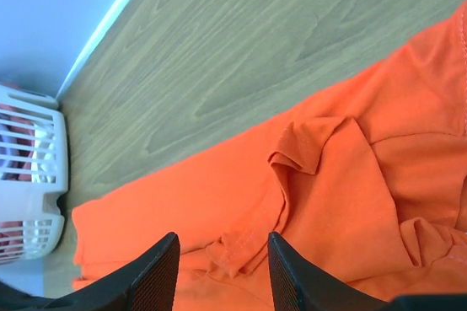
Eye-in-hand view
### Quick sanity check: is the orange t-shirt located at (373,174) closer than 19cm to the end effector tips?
yes

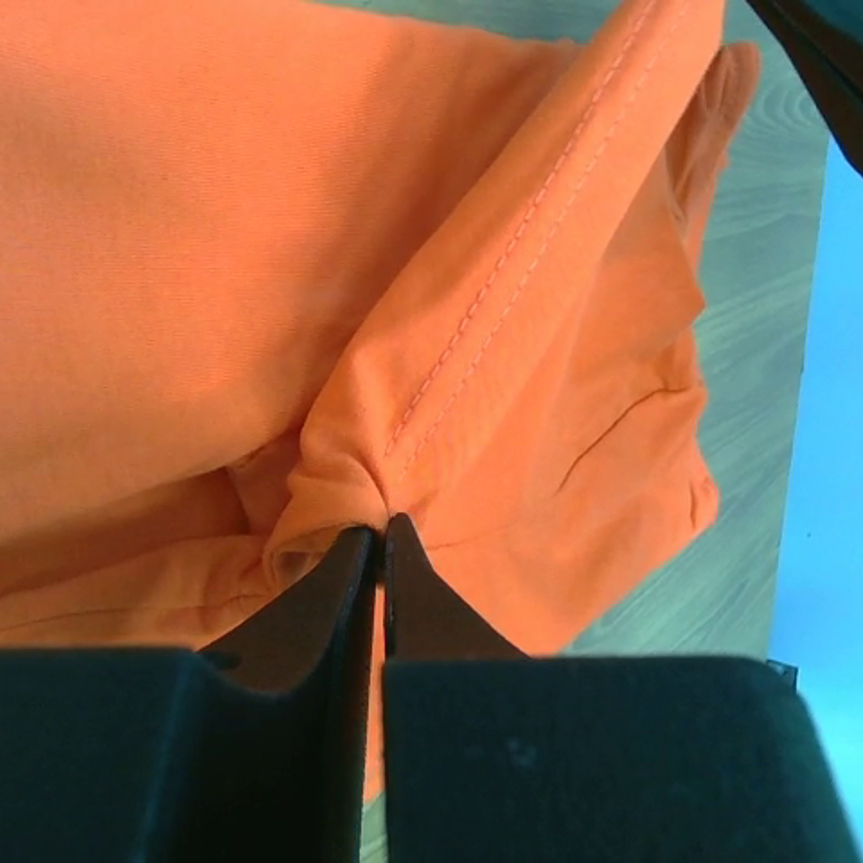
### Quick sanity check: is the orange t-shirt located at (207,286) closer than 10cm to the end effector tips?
yes

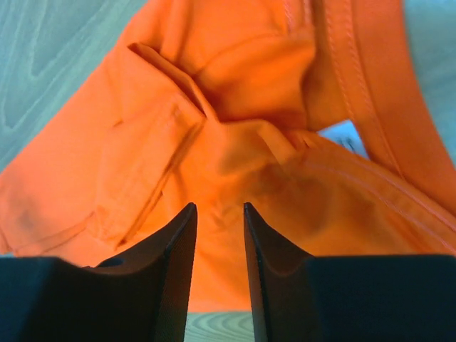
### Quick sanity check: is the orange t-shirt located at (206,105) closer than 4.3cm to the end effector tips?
no

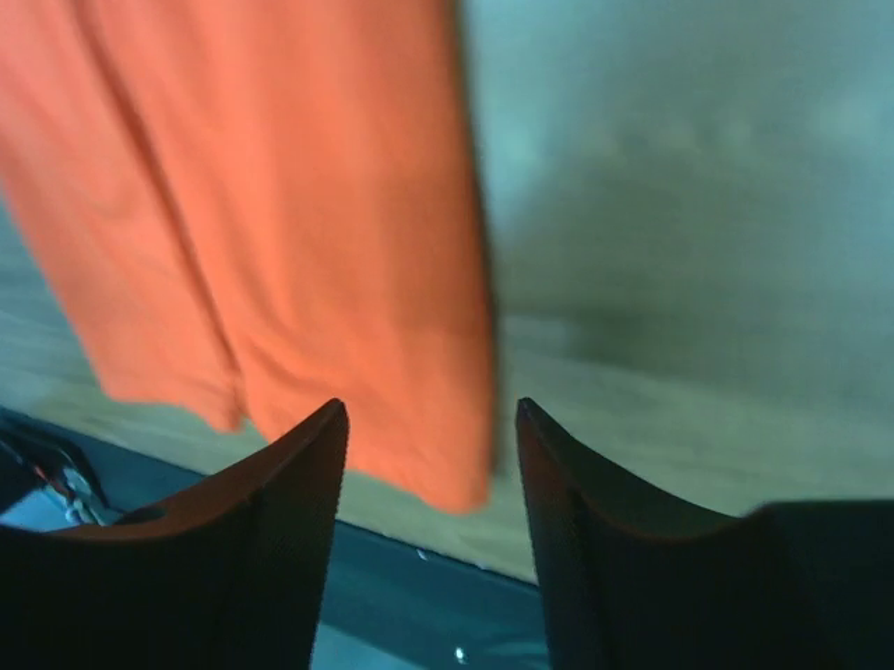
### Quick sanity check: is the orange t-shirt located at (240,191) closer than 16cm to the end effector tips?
yes

